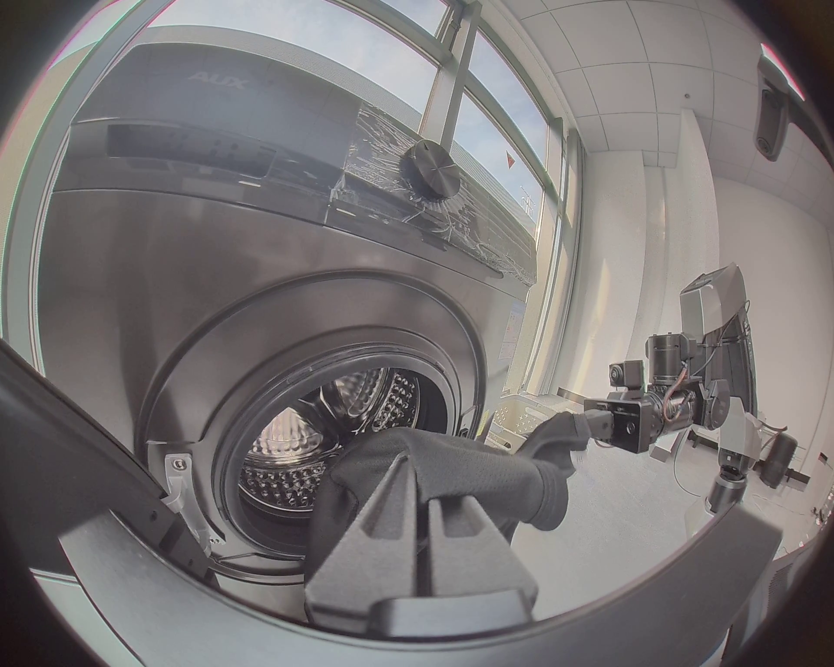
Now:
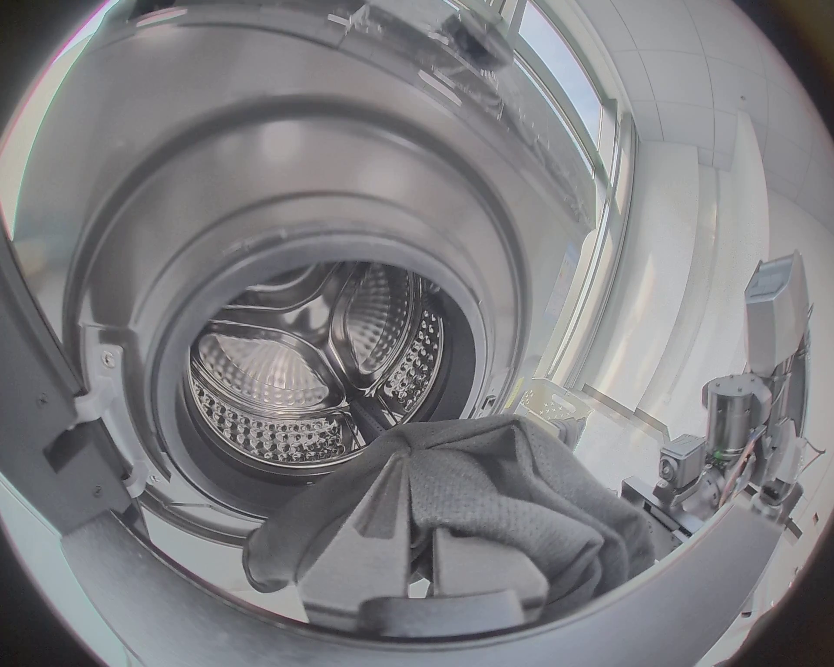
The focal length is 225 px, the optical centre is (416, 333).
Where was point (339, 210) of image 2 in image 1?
[341, 343]
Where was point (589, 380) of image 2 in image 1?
[562, 383]
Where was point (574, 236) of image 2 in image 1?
[517, 295]
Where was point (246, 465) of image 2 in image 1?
[276, 515]
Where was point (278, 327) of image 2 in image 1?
hidden
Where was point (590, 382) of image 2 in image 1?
[564, 385]
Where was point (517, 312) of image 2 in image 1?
[475, 366]
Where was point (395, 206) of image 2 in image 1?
[377, 328]
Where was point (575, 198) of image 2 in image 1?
[515, 269]
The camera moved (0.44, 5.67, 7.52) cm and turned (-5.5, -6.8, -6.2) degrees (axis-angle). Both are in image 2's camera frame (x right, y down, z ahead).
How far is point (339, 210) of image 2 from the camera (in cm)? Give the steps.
Same point in image 1: (341, 343)
Lens distortion: too large to triangulate
Estimated depth ≈ 11.8 cm
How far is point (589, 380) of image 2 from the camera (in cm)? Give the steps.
Same point in image 1: (562, 383)
Lens distortion: too large to triangulate
Estimated depth ≈ 186.3 cm
